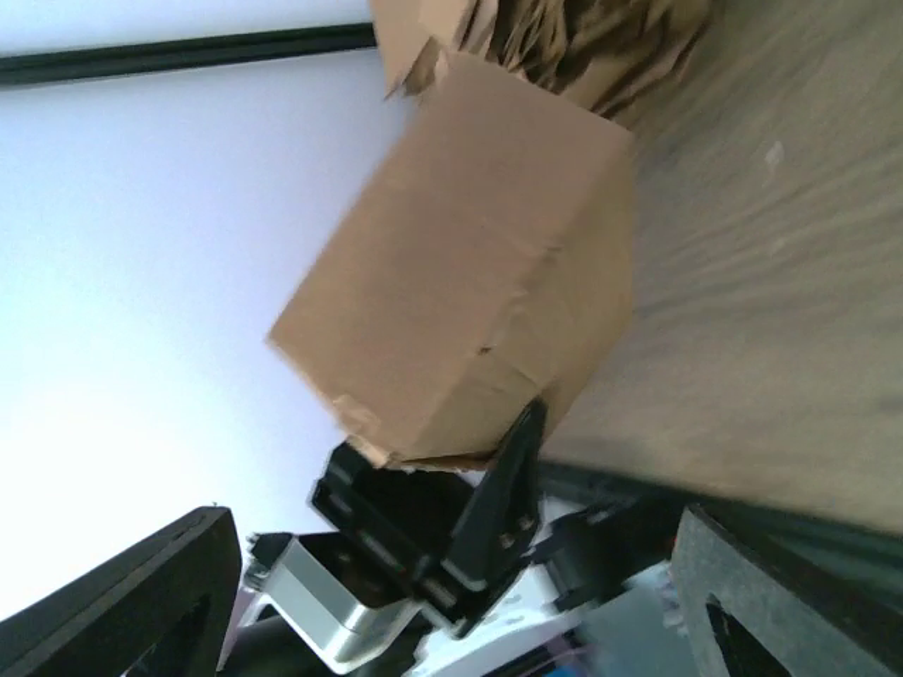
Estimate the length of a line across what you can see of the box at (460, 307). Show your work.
Real size ≈ 9.6 cm
Opposite edges: (364, 451), (591, 114)
Size in pixels = √((591 - 364)² + (451 - 114)²) = 406 px
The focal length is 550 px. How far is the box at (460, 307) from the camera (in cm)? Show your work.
Distance = focal length · real size / size in pixels = 550 · 9.6 / 406 = 13.0 cm
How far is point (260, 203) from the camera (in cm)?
80.9
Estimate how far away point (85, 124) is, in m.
0.745
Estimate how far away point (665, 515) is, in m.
0.569
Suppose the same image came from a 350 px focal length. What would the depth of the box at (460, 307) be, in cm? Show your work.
Distance = focal length · real size / size in pixels = 350 · 9.6 / 406 = 8.3 cm
